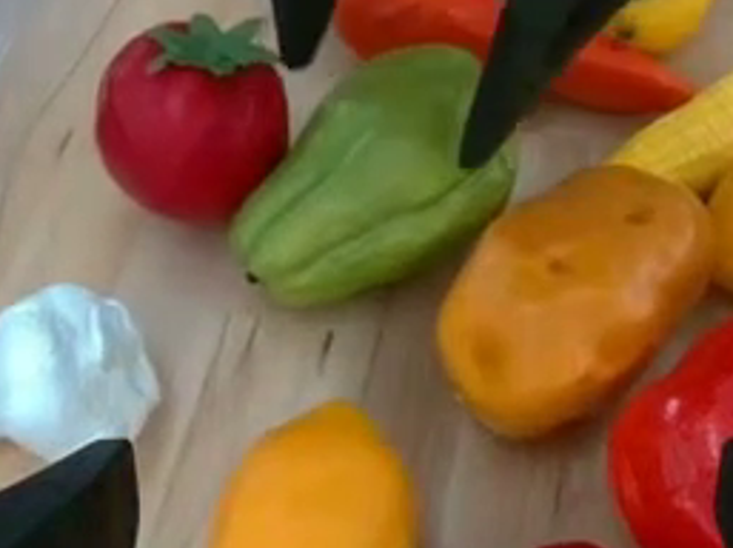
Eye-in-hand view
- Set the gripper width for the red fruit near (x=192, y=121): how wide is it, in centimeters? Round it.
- around 6 cm
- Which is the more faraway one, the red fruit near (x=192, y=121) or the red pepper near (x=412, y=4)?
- the red pepper
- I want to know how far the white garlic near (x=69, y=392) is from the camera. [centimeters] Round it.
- around 27 cm
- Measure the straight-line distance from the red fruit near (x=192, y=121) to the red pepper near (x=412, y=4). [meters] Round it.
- around 0.10 m
